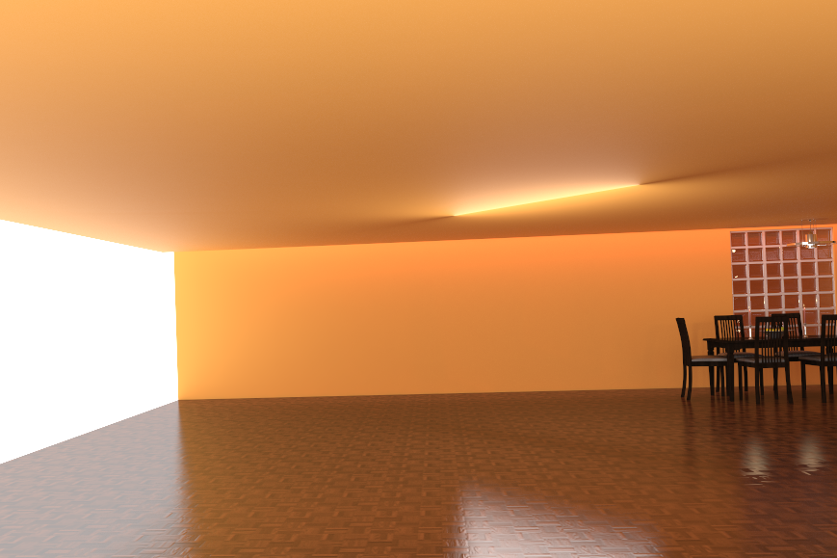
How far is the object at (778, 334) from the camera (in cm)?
834.7
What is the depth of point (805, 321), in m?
8.30
